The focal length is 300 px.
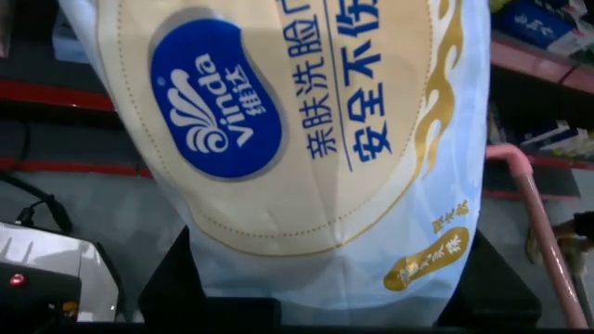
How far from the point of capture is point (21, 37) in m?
0.62

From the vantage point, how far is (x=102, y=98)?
66.4 centimetres

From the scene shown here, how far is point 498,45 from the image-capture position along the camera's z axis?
540mm

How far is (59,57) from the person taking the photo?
2.074 ft

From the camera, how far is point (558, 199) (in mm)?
1731

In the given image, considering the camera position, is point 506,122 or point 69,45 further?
point 506,122

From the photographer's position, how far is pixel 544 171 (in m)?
1.70

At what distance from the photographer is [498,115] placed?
1122 mm

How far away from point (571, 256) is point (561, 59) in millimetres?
1739

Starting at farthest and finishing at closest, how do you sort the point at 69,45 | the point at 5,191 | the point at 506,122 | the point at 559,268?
the point at 506,122
the point at 5,191
the point at 69,45
the point at 559,268

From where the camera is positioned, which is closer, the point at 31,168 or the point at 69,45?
the point at 69,45

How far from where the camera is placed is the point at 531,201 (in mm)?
516

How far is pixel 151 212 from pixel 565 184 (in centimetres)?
219.5

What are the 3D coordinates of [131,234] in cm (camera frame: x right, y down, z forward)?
(-57.3, 22.8, 103.2)

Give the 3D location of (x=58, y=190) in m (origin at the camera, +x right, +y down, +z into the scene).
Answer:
(-0.778, 0.073, 0.971)

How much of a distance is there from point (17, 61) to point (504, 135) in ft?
4.70

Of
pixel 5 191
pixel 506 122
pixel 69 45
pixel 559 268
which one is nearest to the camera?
pixel 559 268

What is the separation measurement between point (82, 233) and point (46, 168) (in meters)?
0.23

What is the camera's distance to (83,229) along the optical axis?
0.98m

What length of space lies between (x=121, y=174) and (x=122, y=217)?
0.15 meters

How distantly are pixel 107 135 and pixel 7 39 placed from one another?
412mm

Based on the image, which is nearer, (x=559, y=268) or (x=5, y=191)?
(x=559, y=268)

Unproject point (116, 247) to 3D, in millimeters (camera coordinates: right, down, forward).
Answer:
(-612, 267, 1010)
